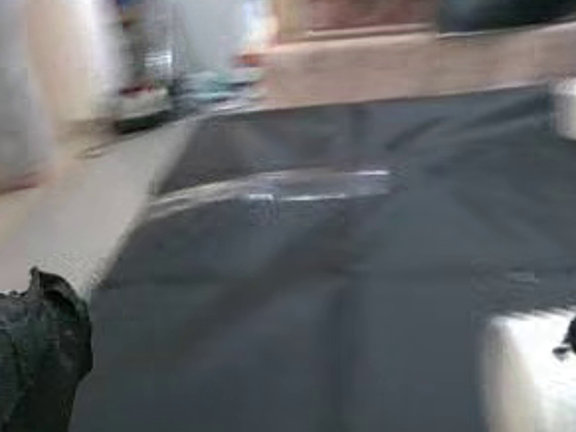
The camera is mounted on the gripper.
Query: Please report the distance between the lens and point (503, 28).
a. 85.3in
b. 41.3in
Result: b. 41.3in
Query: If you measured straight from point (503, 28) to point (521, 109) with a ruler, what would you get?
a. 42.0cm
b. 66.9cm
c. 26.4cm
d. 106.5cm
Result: a. 42.0cm
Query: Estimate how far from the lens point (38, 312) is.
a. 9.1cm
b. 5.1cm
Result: a. 9.1cm
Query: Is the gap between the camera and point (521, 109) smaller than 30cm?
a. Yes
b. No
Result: b. No
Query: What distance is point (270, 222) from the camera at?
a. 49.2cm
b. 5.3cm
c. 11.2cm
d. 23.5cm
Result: a. 49.2cm
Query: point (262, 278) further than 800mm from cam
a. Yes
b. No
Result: b. No
